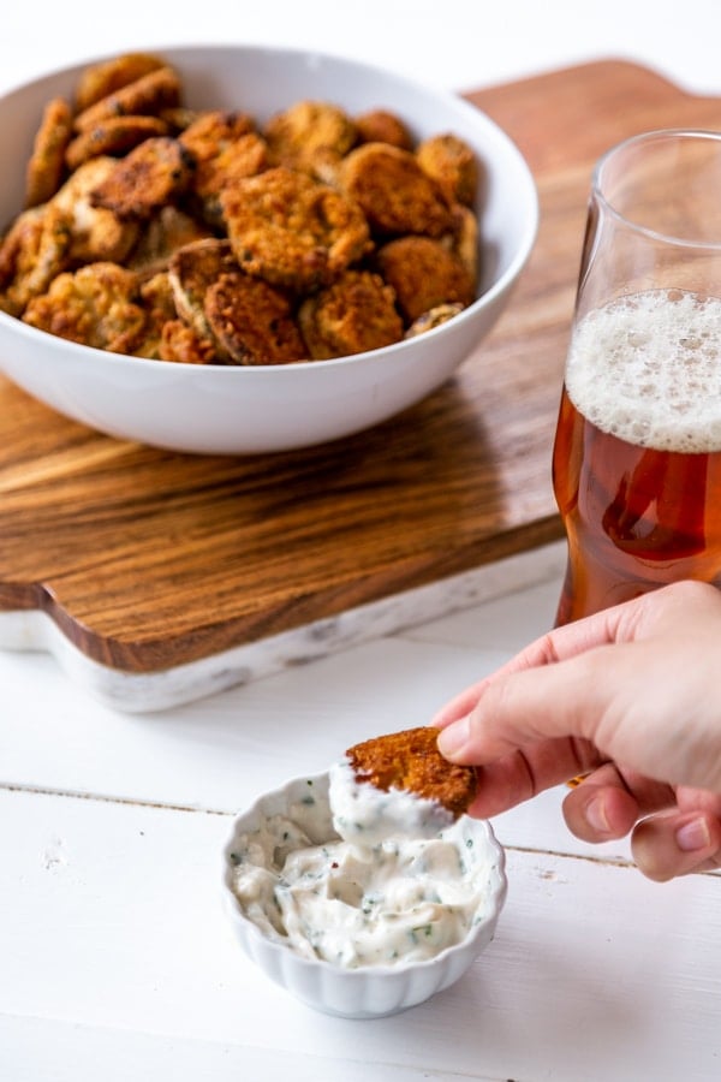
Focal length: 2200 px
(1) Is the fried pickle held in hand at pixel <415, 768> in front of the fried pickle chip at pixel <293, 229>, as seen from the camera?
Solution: yes
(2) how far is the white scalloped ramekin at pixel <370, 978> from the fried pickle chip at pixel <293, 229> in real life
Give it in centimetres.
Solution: 28.0 centimetres
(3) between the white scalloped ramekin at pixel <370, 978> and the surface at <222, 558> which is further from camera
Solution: the surface at <222, 558>
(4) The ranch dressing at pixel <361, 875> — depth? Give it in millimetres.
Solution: 634 millimetres
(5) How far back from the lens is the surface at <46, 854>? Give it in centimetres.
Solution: 67.4 centimetres
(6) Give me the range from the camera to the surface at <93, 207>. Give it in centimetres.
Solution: 78.3 centimetres
